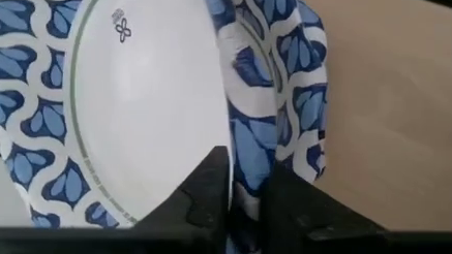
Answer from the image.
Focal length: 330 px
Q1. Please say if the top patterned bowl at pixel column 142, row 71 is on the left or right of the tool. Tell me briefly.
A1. left

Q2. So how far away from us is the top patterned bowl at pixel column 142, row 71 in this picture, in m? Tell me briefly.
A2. Estimated at 0.181 m.

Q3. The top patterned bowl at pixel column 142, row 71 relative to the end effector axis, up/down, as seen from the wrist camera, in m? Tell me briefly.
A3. Target offset 0.008 m up.

